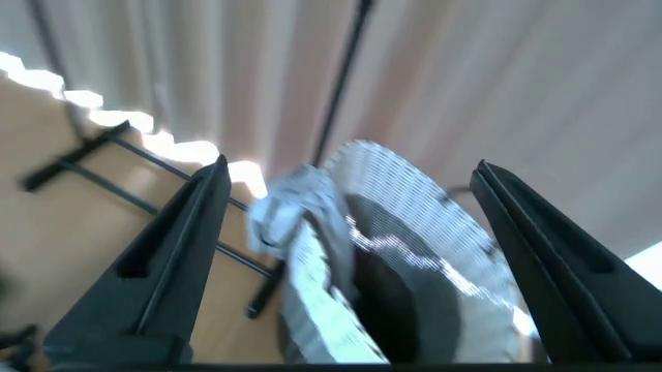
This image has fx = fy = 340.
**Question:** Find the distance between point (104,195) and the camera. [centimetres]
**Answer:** about 94.0 centimetres

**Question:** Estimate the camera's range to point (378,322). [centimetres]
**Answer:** about 89.3 centimetres

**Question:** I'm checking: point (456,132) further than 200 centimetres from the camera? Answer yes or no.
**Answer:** no

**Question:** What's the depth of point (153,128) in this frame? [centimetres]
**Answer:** about 107.1 centimetres

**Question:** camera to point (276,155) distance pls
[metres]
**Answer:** about 1.021 metres

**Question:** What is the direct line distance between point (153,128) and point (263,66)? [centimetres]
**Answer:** about 48.6 centimetres

